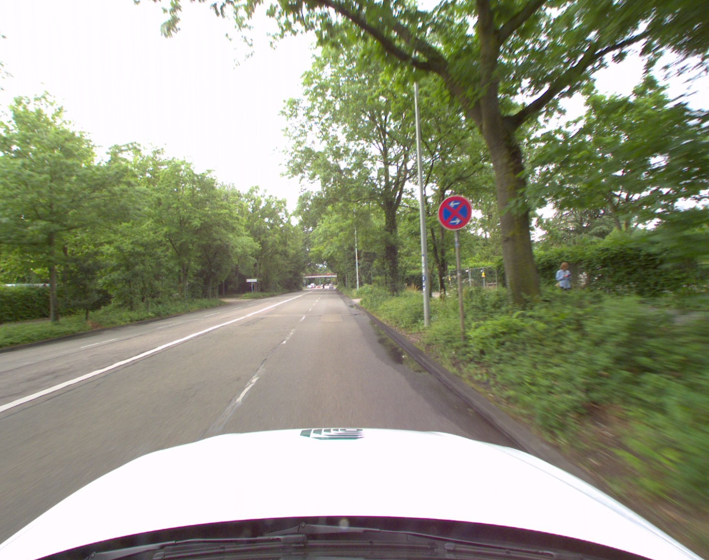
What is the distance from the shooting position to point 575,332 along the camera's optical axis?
518 cm

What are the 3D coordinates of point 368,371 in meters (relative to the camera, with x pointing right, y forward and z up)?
(0.20, 6.66, -1.56)

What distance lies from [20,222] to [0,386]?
1130cm

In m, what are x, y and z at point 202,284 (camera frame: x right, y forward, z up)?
(-13.42, 32.51, -0.40)

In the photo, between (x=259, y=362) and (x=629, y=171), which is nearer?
(x=629, y=171)

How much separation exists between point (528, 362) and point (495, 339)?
108cm

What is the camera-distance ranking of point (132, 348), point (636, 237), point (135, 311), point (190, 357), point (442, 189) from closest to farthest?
point (636, 237)
point (190, 357)
point (132, 348)
point (442, 189)
point (135, 311)

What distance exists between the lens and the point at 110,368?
6.72 m

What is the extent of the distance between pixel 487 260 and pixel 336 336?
89.7 feet

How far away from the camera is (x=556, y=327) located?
5.47 metres

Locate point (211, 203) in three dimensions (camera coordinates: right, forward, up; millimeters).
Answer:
(-10950, 28359, 5695)

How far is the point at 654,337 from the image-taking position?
429 cm

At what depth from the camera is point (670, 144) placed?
11.7ft

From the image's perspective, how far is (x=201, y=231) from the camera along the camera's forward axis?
104 ft

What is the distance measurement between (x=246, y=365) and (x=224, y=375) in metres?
0.85

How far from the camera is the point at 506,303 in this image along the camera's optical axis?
7.52 meters

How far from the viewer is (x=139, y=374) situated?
6260 mm

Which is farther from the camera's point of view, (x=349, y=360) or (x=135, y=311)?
(x=135, y=311)

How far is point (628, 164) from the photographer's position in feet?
12.3

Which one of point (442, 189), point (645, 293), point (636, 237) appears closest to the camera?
point (636, 237)

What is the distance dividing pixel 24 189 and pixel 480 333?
1690cm

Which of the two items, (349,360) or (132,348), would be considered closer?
(349,360)

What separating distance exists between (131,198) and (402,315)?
12383 millimetres
